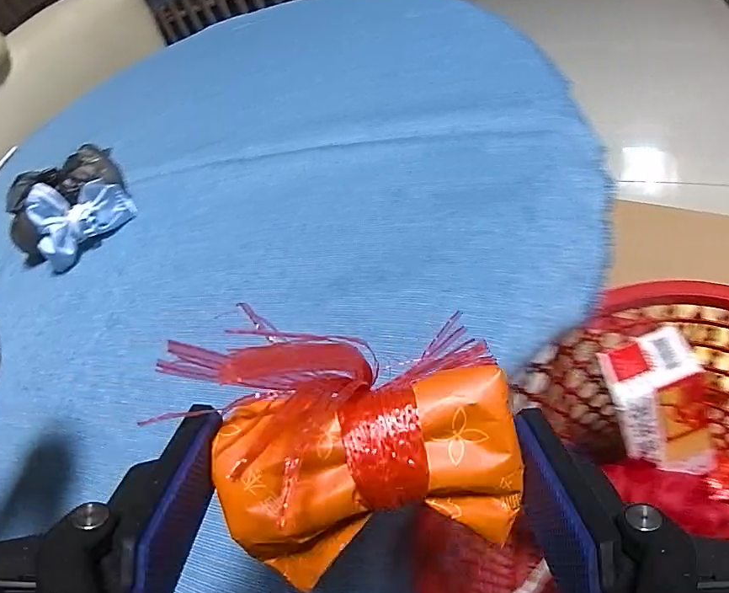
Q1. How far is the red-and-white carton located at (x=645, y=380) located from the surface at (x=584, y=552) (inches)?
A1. 7.2 inches

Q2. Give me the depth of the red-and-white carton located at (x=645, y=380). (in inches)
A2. 8.7 inches

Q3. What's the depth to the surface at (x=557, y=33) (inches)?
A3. 64.4 inches

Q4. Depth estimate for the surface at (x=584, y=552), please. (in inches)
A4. 2.7 inches

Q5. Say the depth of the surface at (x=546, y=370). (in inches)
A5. 9.9 inches

